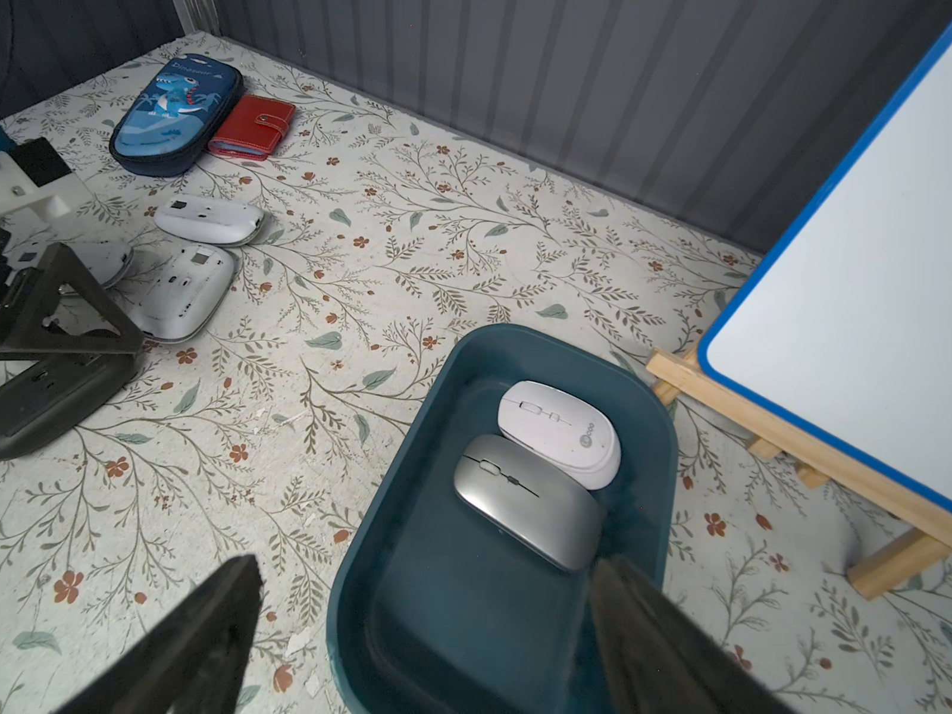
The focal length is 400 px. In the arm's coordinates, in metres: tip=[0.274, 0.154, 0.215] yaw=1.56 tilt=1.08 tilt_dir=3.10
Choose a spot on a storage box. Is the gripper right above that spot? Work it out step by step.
Storage box: at (434, 617)
Going straight down, the gripper lands at: (413, 628)
Gap right in the picture ≈ 0.014 m
Gap up in the picture ≈ 0.005 m
Picture right, in the arm's axes = (cos(yaw), sin(yaw)) = (cos(1.56), sin(1.56)) = (0.011, 1.000)
Picture up, in the arm's axes = (-sin(yaw), cos(yaw)) = (-1.000, 0.011)
Move = gap right × picture right + gap up × picture up = 0.014 × (0.011, 1.000) + 0.005 × (-1.000, 0.011) = (-0.005, 0.014) m
Goal = tip + move = (0.274, 0.154) + (-0.005, 0.014) = (0.269, 0.168) m
Length of the move = √((-0.005)² + 0.014²) = 0.015 m
Lined up (within 0.02 m)? 0.015 < 0.02, so yes
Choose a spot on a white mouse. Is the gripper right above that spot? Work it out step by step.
White mouse: at (557, 433)
Going straight down, the gripper lands at: (413, 628)
Gap right in the picture ≈ 0.104 m
Gap up in the picture ≈ 0.113 m
Picture right, in the arm's axes = (cos(yaw), sin(yaw)) = (cos(1.56), sin(1.56)) = (0.011, 1.000)
Picture up, in the arm's axes = (-sin(yaw), cos(yaw)) = (-1.000, 0.011)
Move = gap right × picture right + gap up × picture up = 0.104 × (0.011, 1.000) + 0.113 × (-1.000, 0.011) = (-0.112, 0.105) m
Goal = tip + move = (0.274, 0.154) + (-0.112, 0.105) = (0.162, 0.259) m
Length of the move = √((-0.112)² + 0.105²) = 0.154 m
Lined up (within 0.02 m)? 0.154 ≥ 0.02, so no
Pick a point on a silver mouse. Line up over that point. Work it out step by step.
Silver mouse: at (526, 500)
Going straight down, the gripper lands at: (413, 628)
Gap right in the picture ≈ 0.075 m
Gap up in the picture ≈ 0.068 m
Picture right, in the arm's axes = (cos(yaw), sin(yaw)) = (cos(1.56), sin(1.56)) = (0.011, 1.000)
Picture up, in the arm's axes = (-sin(yaw), cos(yaw)) = (-1.000, 0.011)
Move = gap right × picture right + gap up × picture up = 0.075 × (0.011, 1.000) + 0.068 × (-1.000, 0.011) = (-0.067, 0.076) m
Goal = tip + move = (0.274, 0.154) + (-0.067, 0.076) = (0.207, 0.230) m
Length of the move = √((-0.067)² + 0.076²) = 0.101 m
Lined up already (within 0.02 m)? 0.101 ≥ 0.02, so no
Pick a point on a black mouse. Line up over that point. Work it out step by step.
Black mouse: at (44, 402)
Going straight down, the gripper lands at: (413, 628)
Gap right in the picture ≈ -0.285 m
Gap up in the picture ≈ 0.130 m
Picture right, in the arm's axes = (cos(yaw), sin(yaw)) = (cos(1.56), sin(1.56)) = (0.011, 1.000)
Picture up, in the arm's axes = (-sin(yaw), cos(yaw)) = (-1.000, 0.011)
Move = gap right × picture right + gap up × picture up = -0.285 × (0.011, 1.000) + 0.130 × (-1.000, 0.011) = (-0.133, -0.284) m
Goal = tip + move = (0.274, 0.154) + (-0.133, -0.284) = (0.141, -0.130) m
Length of the move = √((-0.133)² + (-0.284)²) = 0.314 m
Lined up already (within 0.02 m)? 0.314 ≥ 0.02, so no
